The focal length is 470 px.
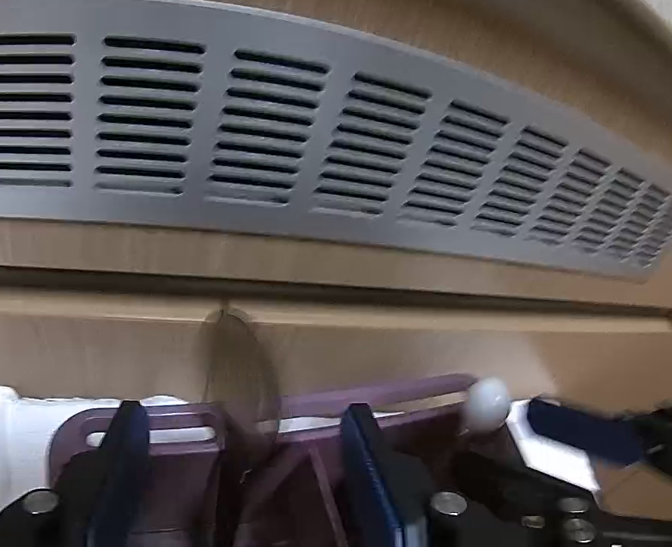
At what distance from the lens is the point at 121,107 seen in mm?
121

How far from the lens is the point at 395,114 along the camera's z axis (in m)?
0.15

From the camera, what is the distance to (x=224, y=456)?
14.9cm

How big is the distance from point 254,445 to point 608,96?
0.20m

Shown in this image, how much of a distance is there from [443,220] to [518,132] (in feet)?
0.16

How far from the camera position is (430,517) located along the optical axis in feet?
0.24

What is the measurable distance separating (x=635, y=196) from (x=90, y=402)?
1.050ft

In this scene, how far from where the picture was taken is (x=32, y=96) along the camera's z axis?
10.8 cm

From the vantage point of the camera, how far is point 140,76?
11.7cm

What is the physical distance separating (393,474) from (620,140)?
7.48 inches

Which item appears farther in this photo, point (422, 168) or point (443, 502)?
point (422, 168)

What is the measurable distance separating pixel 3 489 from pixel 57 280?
0.388ft

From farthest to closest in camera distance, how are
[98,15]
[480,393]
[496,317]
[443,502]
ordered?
[496,317] > [480,393] > [98,15] > [443,502]

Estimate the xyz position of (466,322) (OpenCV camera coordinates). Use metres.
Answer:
(0.075, 0.027, 0.259)

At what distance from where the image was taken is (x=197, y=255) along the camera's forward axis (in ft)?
0.56

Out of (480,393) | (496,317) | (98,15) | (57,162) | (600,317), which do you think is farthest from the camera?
(600,317)

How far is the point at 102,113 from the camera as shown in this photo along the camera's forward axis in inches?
4.75

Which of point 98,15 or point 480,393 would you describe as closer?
point 98,15

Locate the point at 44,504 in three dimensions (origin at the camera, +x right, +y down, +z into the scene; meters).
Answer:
(-0.049, 0.041, 0.062)

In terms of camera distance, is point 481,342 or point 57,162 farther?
point 481,342

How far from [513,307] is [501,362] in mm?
47

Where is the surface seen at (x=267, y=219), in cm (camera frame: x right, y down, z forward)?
(-2.4, -1.9, 16.6)

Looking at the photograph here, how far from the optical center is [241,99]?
0.434ft
